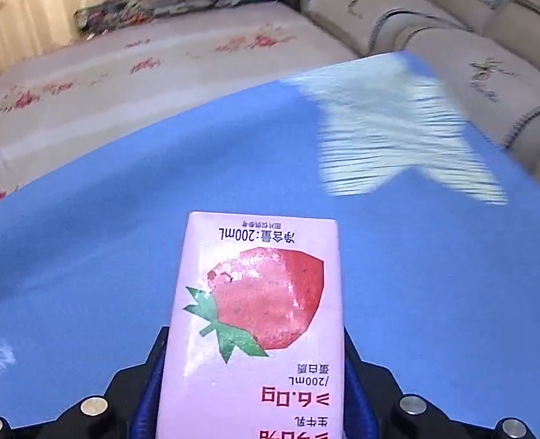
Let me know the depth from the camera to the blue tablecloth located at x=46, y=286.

17.7 centimetres.

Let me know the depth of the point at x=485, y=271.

19.9 centimetres.

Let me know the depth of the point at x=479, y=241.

21.4 centimetres.

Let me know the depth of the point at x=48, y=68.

156.9 centimetres.

